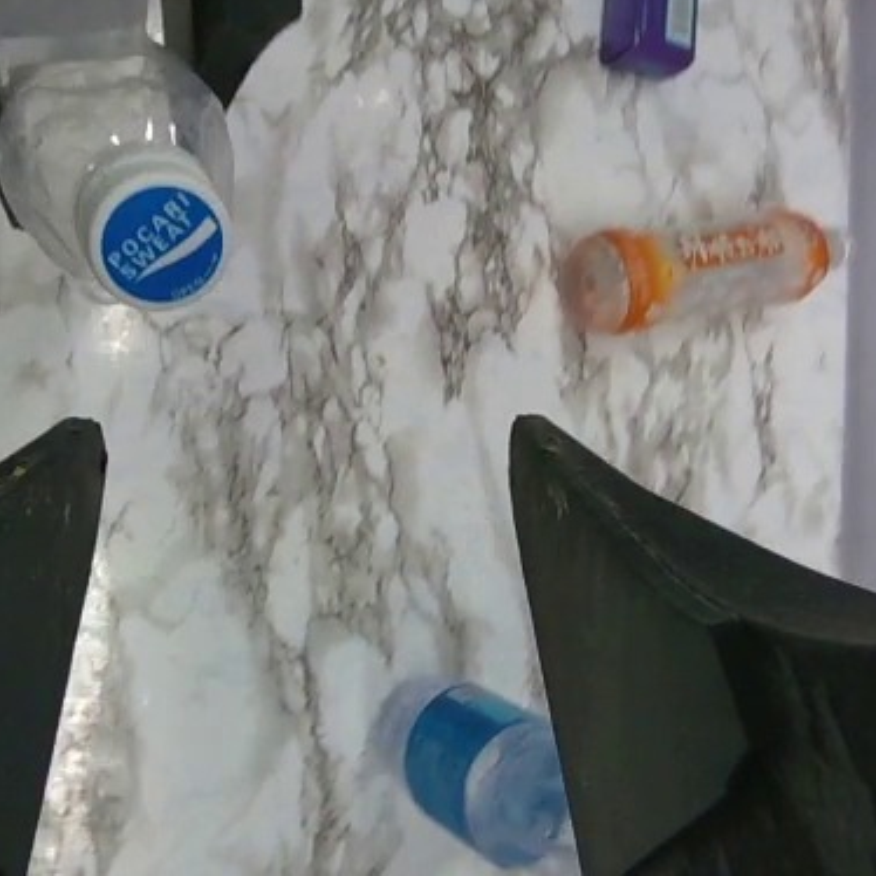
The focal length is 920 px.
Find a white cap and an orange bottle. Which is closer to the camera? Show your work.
White cap: pixel (151, 219), depth ≈ 18.1 cm
Orange bottle: pixel (628, 279), depth ≈ 53.2 cm
Compare the depths: 18.1 < 53.2
Closer to the camera: white cap
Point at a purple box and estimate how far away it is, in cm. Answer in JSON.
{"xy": [649, 19], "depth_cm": 59.1}
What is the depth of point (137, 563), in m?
0.476
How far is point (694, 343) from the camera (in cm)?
62.6
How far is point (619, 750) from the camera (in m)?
0.091
